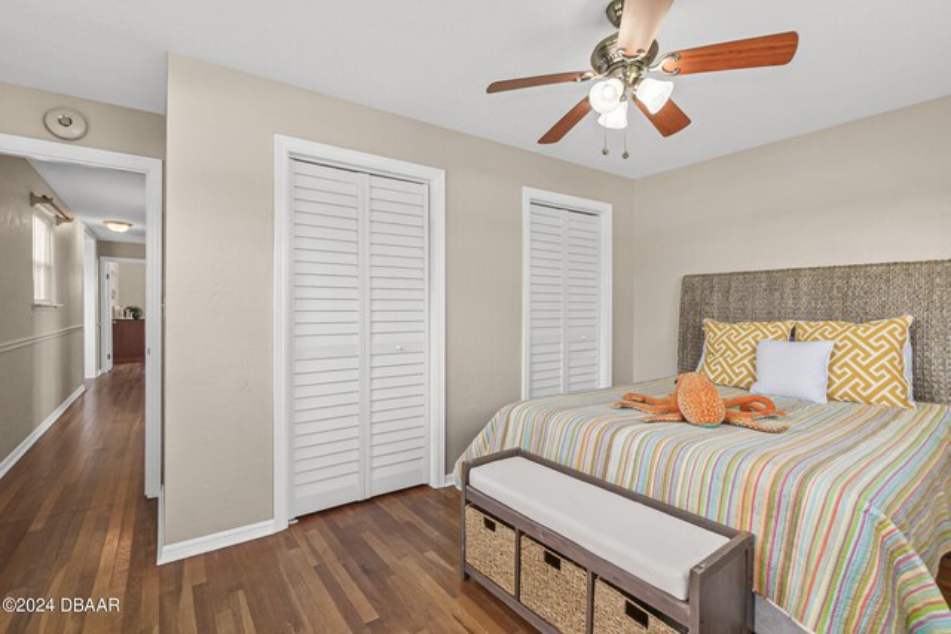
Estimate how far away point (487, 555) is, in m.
1.833
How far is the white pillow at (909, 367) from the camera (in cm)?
251.8
